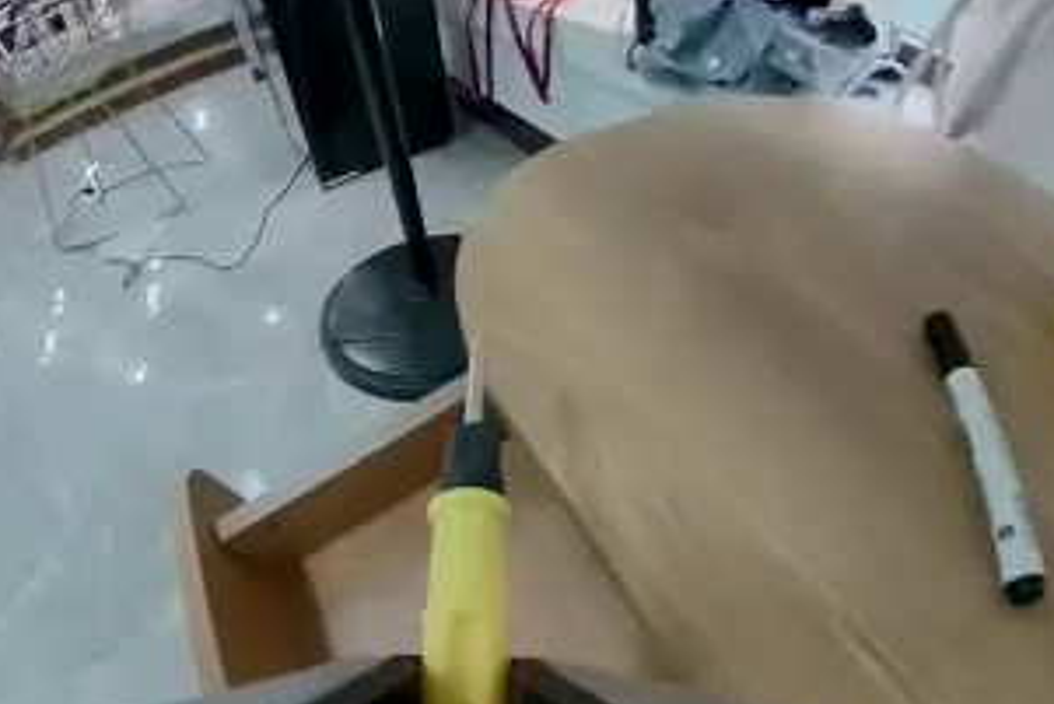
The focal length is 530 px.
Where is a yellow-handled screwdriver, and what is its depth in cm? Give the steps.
Pixel: (463, 670)
Opposite edges: (422, 660), (510, 663)
Span in pixels = √((510 - 422)² + (663 - 660)²) = 88 px
Actual span ≈ 1.9 cm
Depth = focal length · actual span / span in pixels = 530 · 1.9 / 88 = 11.4 cm
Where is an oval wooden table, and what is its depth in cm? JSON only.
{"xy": [765, 394], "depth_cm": 20.9}
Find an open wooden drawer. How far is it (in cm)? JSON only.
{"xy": [344, 537], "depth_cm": 32.4}
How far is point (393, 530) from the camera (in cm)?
32.3
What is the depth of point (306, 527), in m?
0.302
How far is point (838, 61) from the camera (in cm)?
48.3
